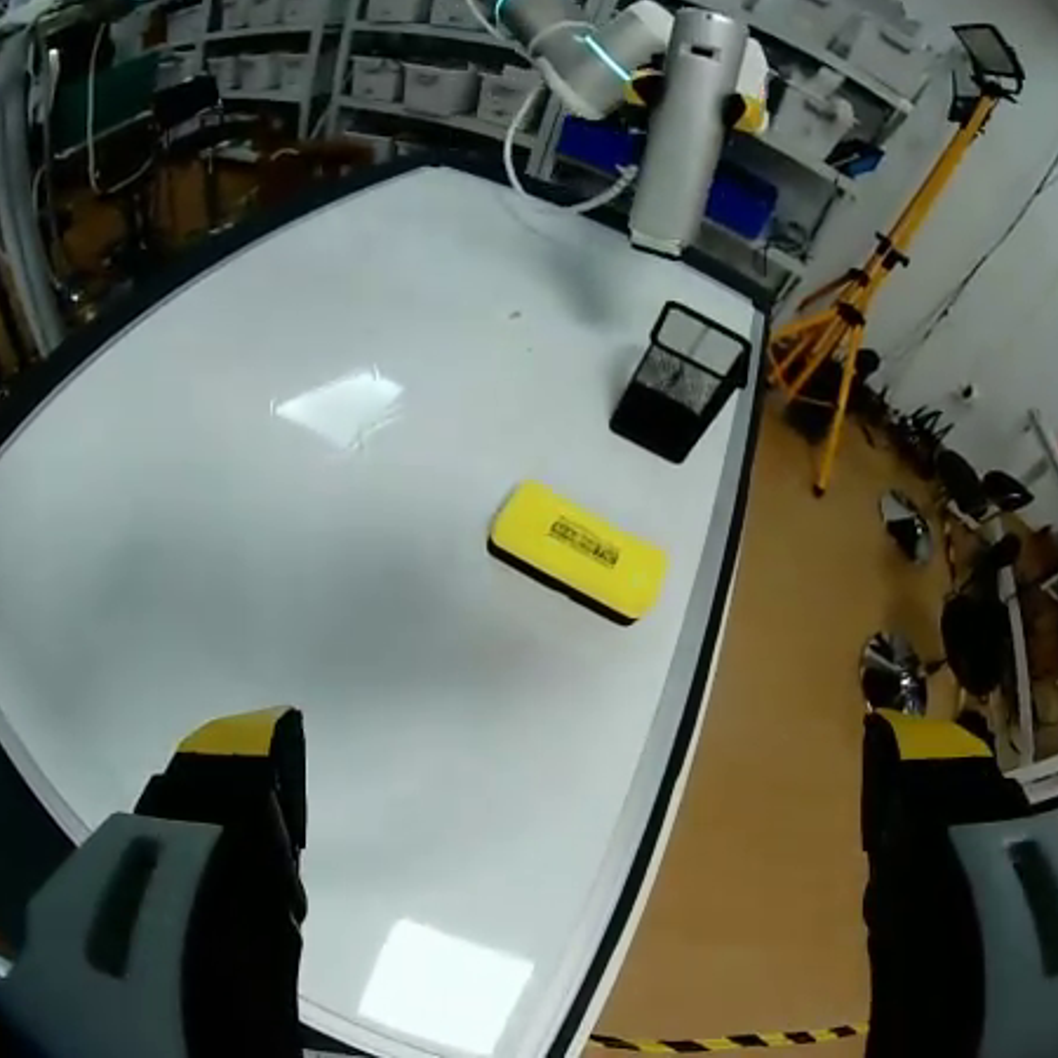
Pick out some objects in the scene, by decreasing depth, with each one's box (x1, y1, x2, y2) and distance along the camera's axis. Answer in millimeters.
yellow tripod: [766, 26, 1023, 496]; 1575 mm
white storage bin: [477, 75, 543, 129]; 1499 mm
white storage bin: [762, 73, 856, 165]; 1201 mm
black mesh pen holder: [611, 301, 750, 463]; 341 mm
yellow whiteboard eraser: [489, 482, 668, 625]; 307 mm

